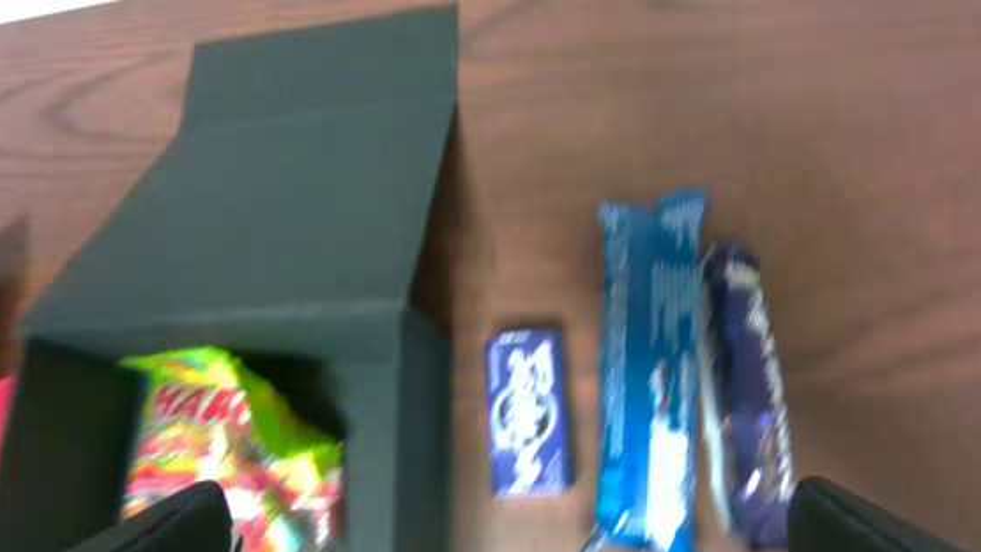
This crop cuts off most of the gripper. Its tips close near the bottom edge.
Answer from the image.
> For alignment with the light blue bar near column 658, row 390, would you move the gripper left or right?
right
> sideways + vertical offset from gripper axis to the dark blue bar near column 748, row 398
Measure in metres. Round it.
right 0.11 m, down 0.07 m
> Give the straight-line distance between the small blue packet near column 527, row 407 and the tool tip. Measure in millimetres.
188 mm
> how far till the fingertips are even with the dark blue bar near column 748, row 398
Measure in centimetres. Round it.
15 cm
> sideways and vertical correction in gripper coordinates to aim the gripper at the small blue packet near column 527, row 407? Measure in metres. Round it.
right 0.01 m, down 0.09 m
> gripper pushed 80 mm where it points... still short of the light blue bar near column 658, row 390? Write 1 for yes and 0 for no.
1
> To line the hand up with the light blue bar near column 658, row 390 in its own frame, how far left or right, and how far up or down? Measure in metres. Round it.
right 0.07 m, down 0.07 m
